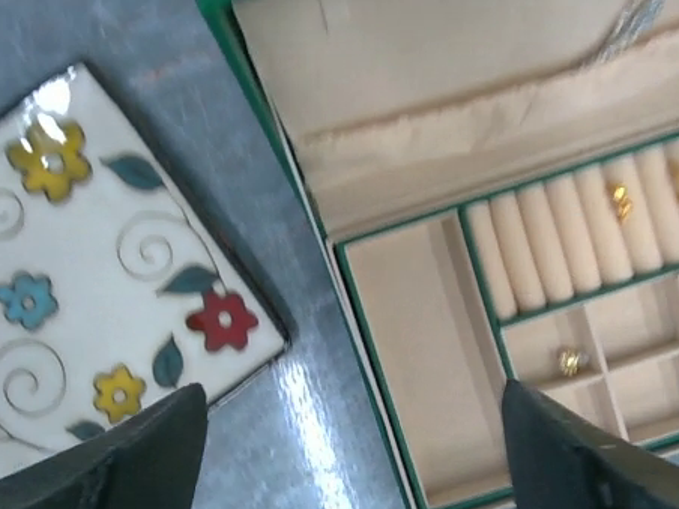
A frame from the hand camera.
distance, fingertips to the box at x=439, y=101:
15.8 cm
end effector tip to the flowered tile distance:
28.2 cm
